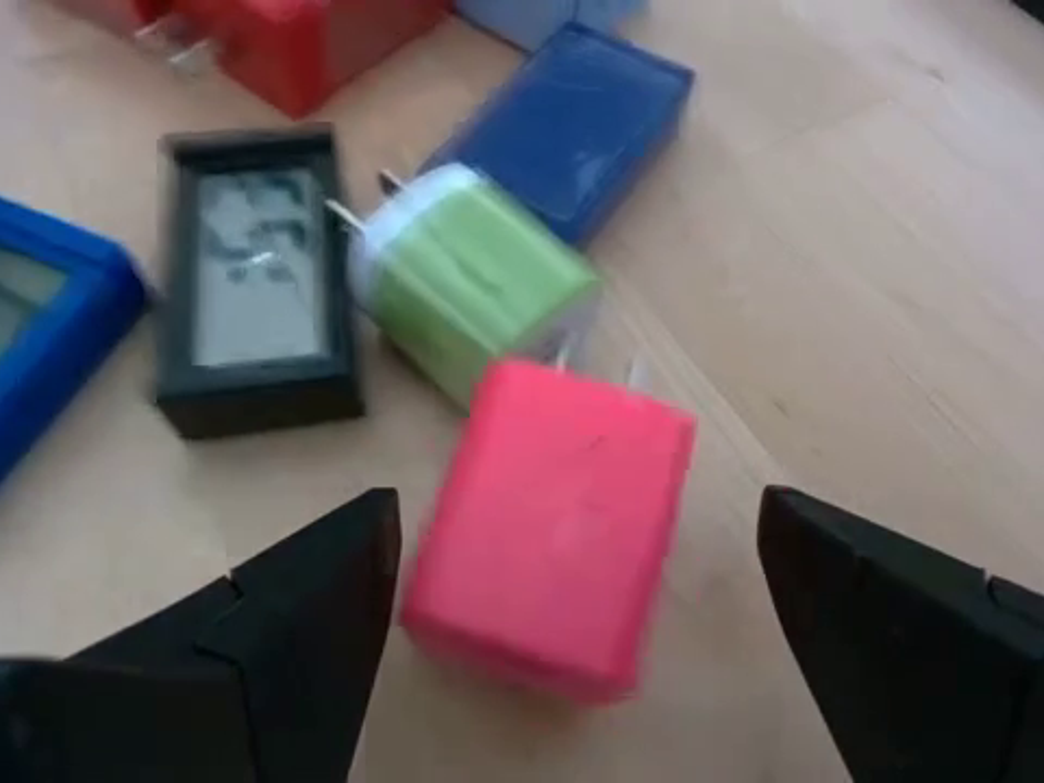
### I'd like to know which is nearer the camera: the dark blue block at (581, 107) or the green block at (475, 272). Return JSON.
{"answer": "green block"}

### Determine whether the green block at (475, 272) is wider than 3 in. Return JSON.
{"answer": false}

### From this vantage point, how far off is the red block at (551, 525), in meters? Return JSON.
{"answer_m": 0.093}

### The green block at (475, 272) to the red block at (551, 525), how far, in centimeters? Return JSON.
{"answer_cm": 4.3}

